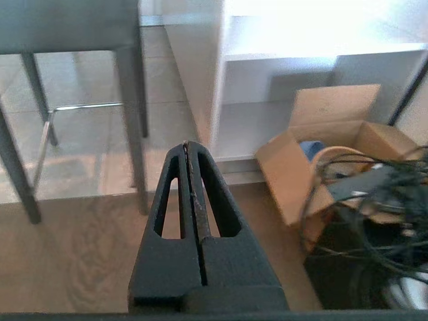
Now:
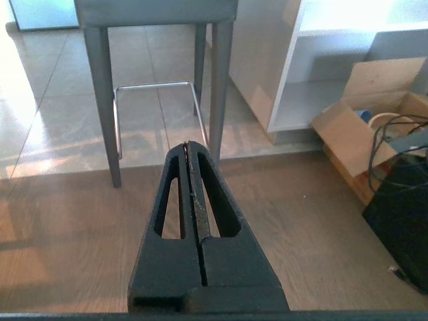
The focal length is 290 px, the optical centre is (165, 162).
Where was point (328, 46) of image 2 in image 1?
[285, 65]
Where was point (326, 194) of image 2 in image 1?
[267, 237]
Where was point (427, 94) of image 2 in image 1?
[387, 123]
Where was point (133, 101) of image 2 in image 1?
[81, 120]
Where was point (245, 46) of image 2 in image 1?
[193, 64]
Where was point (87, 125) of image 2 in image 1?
[25, 147]
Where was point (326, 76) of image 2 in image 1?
[286, 96]
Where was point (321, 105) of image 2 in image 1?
[274, 131]
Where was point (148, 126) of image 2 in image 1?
[90, 149]
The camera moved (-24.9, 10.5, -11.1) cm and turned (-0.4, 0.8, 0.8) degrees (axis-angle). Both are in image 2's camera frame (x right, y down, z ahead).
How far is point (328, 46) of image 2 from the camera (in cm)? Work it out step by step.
In image 1: (285, 65)
Lens distortion: small
Corrected for the turn = (285, 65) rotated by (0.4, -0.8, -0.8) degrees = (279, 62)
Disparity in x = 279 - 328 = -49 px
Pixels from centre = 279 - 165 = 114 px
Depth = (focal length · move right - pixels from centre · move ahead) / disparity = (290 · (-24.9) - 114 · (-11.1)) / (-49) = (-7221 - (-1265.4)) / (-49) = -5955.6 / (-49) = 121.5 cm
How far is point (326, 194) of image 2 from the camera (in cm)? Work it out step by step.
In image 1: (267, 237)
Lens distortion: small
Corrected for the turn = (267, 237) rotated by (0.4, -0.8, -0.8) degrees = (263, 233)
Disparity in x = 263 - 326 = -63 px
Pixels from centre = 263 - 165 = 98 px
Depth = (focal length · move right - pixels from centre · move ahead) / disparity = (290 · (-24.9) - 98 · (-11.1)) / (-63) = (-7221 - (-1087.8)) / (-63) = -6133.2 / (-63) = 97.4 cm
